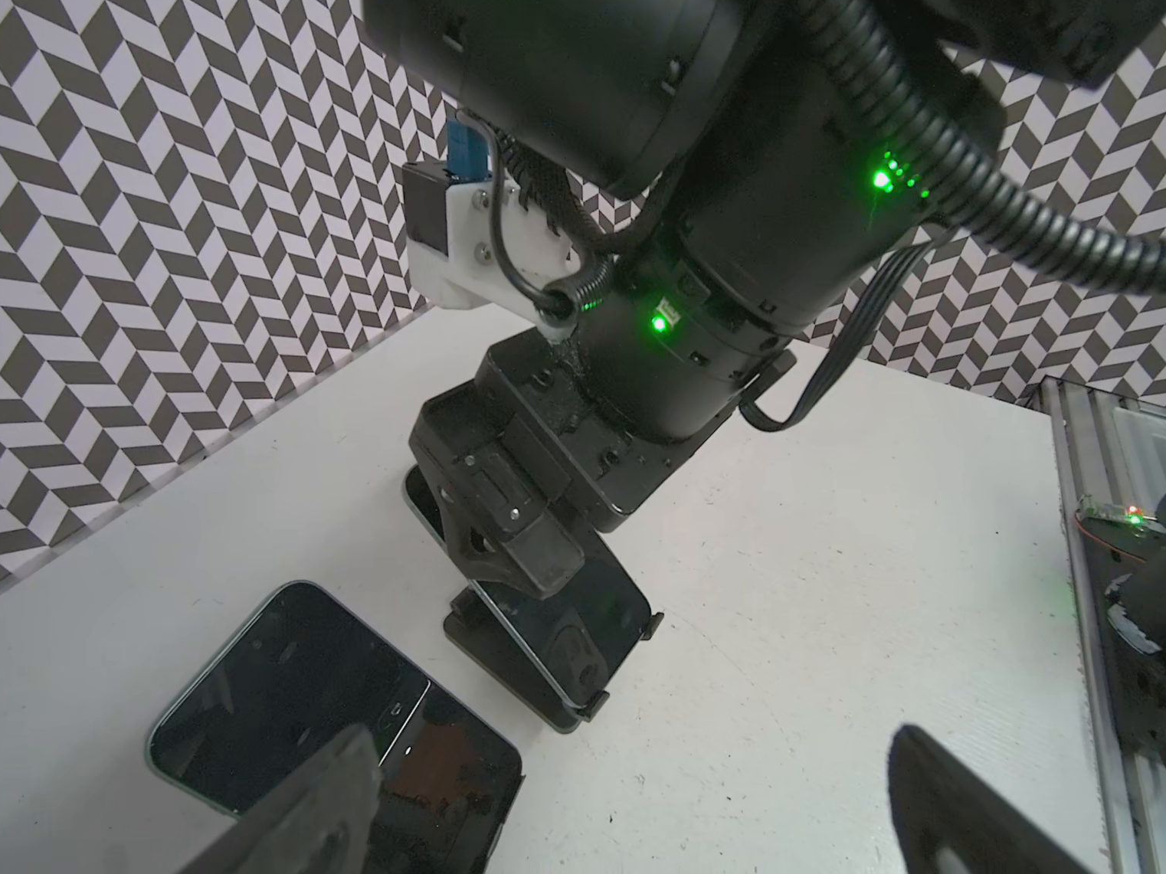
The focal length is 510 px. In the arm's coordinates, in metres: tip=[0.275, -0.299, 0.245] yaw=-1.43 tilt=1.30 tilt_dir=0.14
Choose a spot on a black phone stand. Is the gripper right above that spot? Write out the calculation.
Black phone stand: pixel (507, 673)
Spot straight below the gripper: below the image
Gap right in the image ≈ -0.070 m
Gap up in the image ≈ 0.123 m
Image right, in the arm's axes = (cos(yaw), sin(yaw)) = (cos(-1.43), sin(-1.43)) = (0.140, -0.990)
Image up, in the arm's axes = (-sin(yaw), cos(yaw)) = (0.990, 0.140)
Move = gap right * image right + gap up * image up = -0.070 * (0.140, -0.990) + 0.123 * (0.990, 0.140) = (0.112, 0.087) m
Target = tip + move = (0.275, -0.299) + (0.112, 0.087) = (0.387, -0.212) m
Length of the move = sqrt(0.112^2 + 0.087^2) = 0.142 m
Lined up (within 0.02 m)? 0.142 >= 0.02, so no
